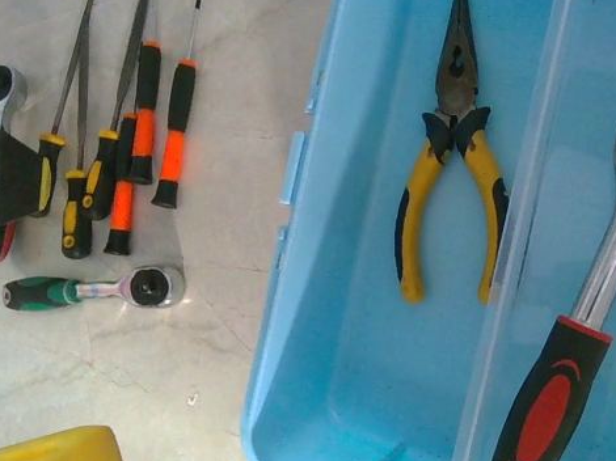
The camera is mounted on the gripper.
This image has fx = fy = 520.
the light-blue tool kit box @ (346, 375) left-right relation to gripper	left
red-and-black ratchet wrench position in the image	(595, 296)
